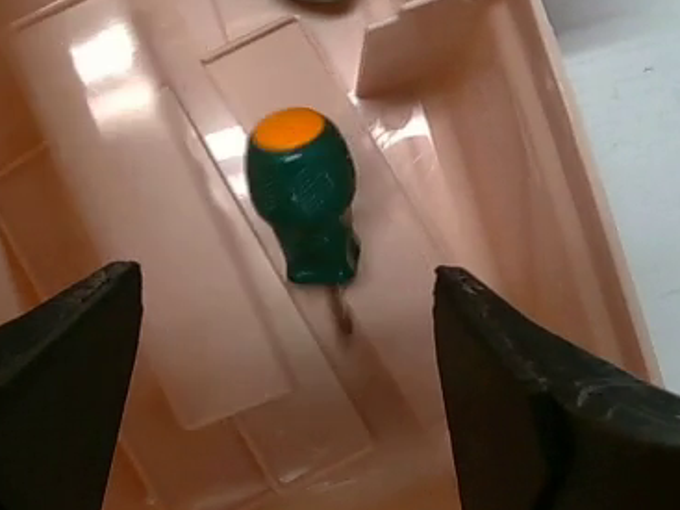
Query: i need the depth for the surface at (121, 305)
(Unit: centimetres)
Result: 13.5 centimetres
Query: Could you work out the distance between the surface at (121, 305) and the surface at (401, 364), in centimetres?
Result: 16.2 centimetres
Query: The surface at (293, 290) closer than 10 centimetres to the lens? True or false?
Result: false
